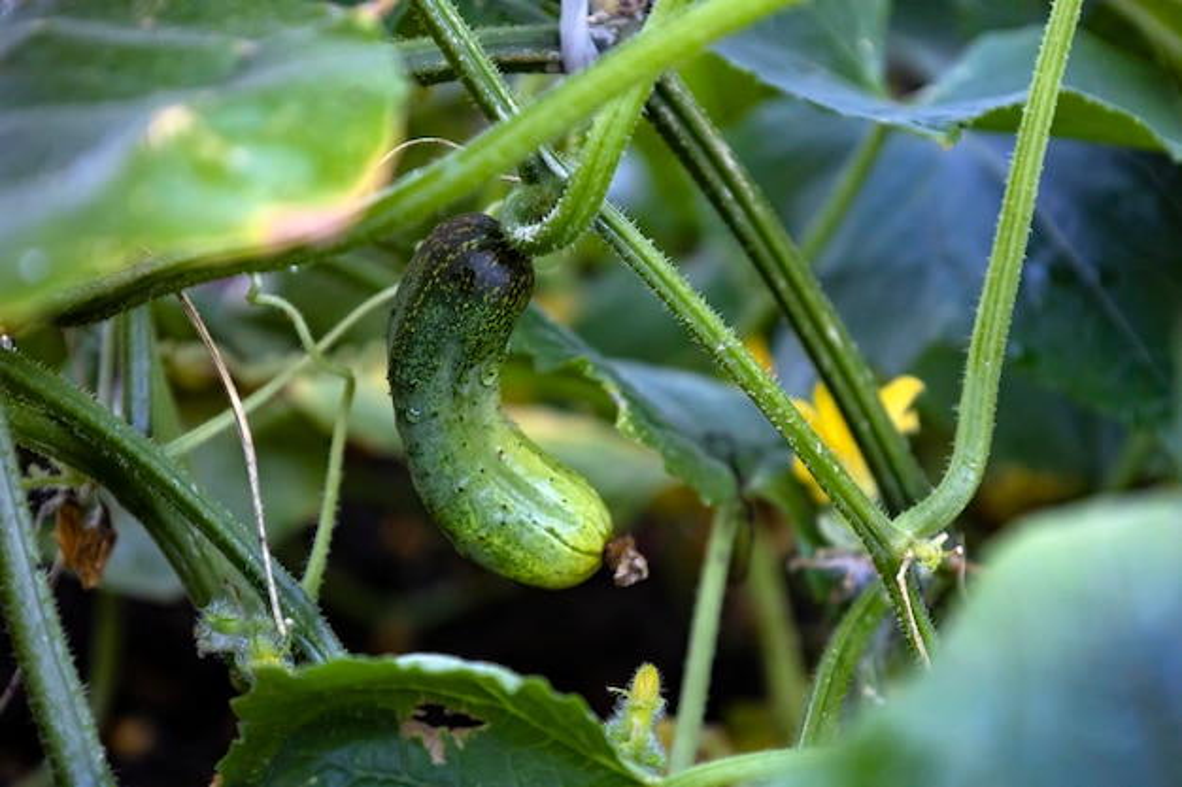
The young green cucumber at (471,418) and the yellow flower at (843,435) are 0.161 m apart.
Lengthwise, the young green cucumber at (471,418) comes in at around 0.083 m.
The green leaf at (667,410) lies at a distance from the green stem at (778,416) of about 0.172 m.
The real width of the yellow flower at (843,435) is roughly 0.045 m.
